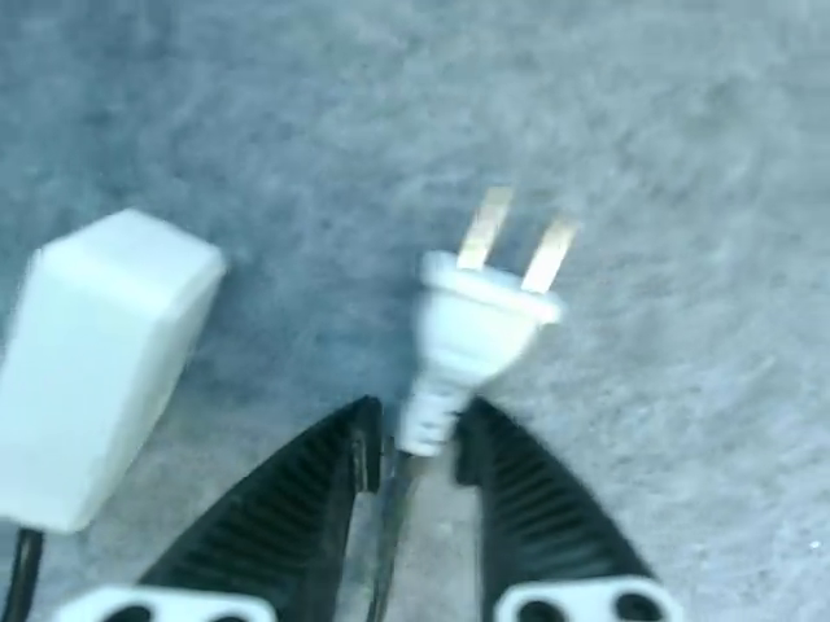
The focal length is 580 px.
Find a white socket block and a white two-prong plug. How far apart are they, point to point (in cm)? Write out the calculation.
White socket block: pixel (104, 363), depth ≈ 8.5 cm
White two-prong plug: pixel (486, 305), depth ≈ 9.7 cm
Difference in the image plane ≈ 5.7 cm
Depth difference = 9.7 - 8.5 = 1.2 cm
Total distance = √(difference in the image plane² + depth difference²) = √(5.7² + 1.2²) = 5.8 cm
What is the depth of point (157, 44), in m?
0.097
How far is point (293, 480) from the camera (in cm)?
9.7
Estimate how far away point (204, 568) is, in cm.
8.0
